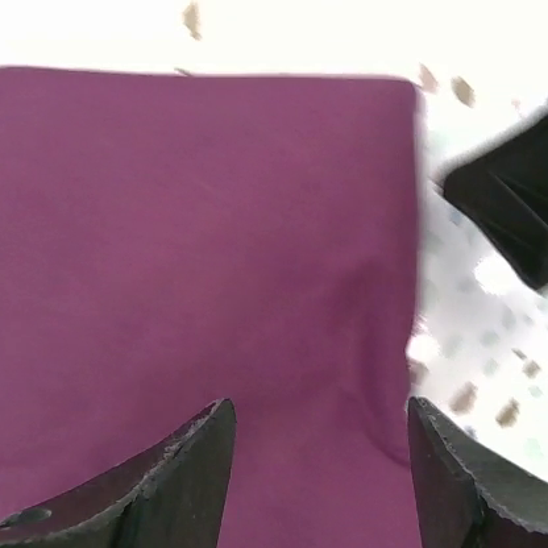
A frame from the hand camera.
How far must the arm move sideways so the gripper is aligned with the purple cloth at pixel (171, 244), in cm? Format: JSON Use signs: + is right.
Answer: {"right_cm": -6.8}
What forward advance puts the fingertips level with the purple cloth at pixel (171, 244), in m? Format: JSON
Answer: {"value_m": 0.091}
